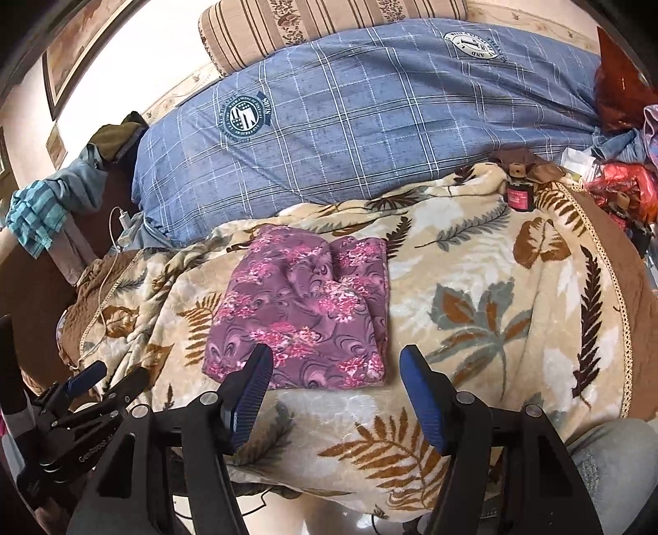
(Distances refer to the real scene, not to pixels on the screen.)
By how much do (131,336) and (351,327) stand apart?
0.51 meters

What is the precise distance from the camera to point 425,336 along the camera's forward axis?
0.863 ft

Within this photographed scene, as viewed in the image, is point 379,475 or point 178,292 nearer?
point 379,475

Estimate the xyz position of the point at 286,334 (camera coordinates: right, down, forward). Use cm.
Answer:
(-4.8, 5.5, 25.3)

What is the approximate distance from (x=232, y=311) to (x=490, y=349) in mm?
290

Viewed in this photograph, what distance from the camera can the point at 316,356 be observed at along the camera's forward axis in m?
0.23

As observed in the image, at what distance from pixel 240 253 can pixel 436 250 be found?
15.53 inches

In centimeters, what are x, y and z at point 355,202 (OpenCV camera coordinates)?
(4.3, -16.0, 49.7)

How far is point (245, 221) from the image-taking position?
23.19 inches

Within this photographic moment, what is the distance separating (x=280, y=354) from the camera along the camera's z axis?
0.23 m

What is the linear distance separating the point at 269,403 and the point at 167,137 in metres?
0.77

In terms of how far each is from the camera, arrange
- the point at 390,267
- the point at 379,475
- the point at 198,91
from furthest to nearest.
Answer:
the point at 198,91
the point at 390,267
the point at 379,475

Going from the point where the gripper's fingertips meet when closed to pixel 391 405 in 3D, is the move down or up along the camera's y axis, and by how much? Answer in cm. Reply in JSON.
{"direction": "down", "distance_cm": 9.0}

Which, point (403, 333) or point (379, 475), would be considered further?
point (403, 333)

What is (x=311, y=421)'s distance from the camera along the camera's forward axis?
24.3 centimetres

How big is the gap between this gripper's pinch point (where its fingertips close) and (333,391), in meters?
0.15

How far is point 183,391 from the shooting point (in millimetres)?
305

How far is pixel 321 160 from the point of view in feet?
1.66

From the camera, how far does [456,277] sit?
29.0 cm

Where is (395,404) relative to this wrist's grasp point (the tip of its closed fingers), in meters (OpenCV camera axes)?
(0.061, 0.089, 0.099)

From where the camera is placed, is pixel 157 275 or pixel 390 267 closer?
pixel 390 267

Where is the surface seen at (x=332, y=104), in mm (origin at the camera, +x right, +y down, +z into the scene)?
(-3, -382, 451)

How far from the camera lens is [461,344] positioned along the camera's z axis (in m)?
0.24

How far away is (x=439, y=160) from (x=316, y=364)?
446 millimetres

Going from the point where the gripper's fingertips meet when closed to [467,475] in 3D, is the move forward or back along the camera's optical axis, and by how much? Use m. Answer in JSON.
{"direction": "back", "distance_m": 0.090}

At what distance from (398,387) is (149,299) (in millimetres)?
542

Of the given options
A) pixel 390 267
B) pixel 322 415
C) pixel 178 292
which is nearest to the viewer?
pixel 322 415
